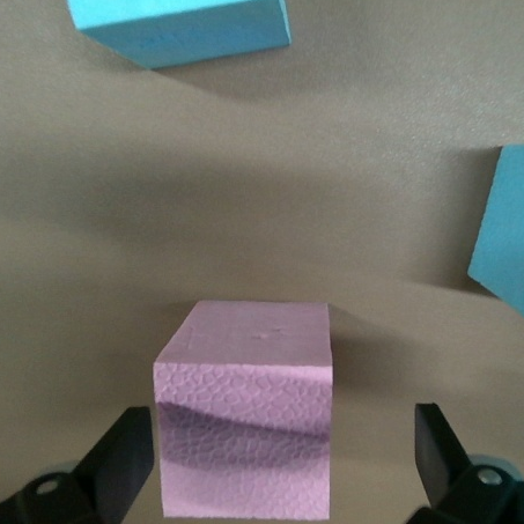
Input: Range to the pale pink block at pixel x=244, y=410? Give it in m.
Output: About 0.140 m
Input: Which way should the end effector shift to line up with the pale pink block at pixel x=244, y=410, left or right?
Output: Left
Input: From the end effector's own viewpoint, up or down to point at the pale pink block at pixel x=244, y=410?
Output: Up
